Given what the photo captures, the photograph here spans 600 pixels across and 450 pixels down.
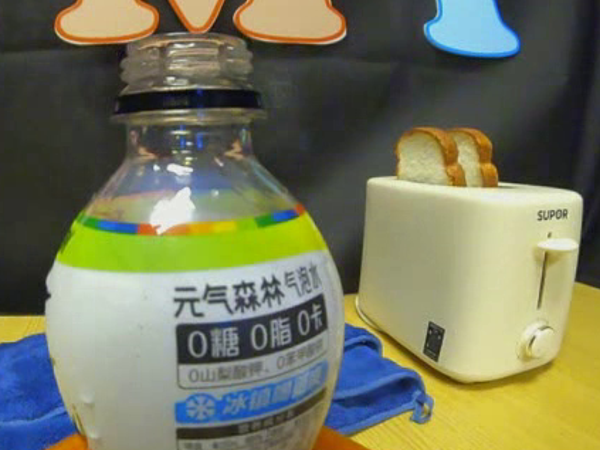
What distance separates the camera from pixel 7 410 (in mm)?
245

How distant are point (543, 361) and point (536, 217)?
149 millimetres

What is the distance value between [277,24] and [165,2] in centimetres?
16.3

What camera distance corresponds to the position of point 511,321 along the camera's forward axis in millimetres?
325

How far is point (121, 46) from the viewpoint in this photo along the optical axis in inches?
20.08

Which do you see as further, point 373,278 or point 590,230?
point 590,230

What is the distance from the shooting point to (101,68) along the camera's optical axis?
1.670ft

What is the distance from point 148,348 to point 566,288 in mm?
367

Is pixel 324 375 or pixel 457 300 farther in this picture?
pixel 457 300

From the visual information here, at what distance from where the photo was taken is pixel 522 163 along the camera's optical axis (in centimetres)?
73.2

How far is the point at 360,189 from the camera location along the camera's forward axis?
68.0cm

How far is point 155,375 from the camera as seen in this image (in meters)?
0.066

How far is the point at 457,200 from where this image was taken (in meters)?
0.346

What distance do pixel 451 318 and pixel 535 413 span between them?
0.118 metres

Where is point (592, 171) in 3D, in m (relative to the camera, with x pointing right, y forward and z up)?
(0.598, 0.775, 0.115)

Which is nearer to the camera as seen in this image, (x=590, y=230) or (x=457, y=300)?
(x=457, y=300)

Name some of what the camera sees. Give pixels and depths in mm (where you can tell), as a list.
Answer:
- toaster [470, 273]: 335 mm
- water bottle [195, 368]

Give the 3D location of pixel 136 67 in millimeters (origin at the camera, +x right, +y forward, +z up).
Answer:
(-32, 82, 36)
